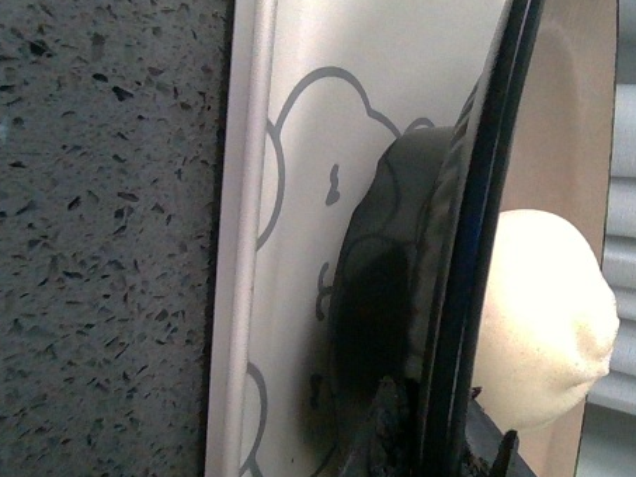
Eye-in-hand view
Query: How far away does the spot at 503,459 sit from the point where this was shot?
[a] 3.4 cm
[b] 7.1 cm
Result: b
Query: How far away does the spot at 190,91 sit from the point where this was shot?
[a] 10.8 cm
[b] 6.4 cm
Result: a
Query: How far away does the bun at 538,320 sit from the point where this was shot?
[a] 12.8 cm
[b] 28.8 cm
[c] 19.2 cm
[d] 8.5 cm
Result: a
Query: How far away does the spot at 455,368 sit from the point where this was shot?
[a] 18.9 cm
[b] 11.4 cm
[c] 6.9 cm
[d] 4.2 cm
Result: c
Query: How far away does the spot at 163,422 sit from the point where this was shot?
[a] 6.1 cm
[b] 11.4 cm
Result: b
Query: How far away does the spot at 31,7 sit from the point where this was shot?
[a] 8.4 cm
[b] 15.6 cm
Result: a
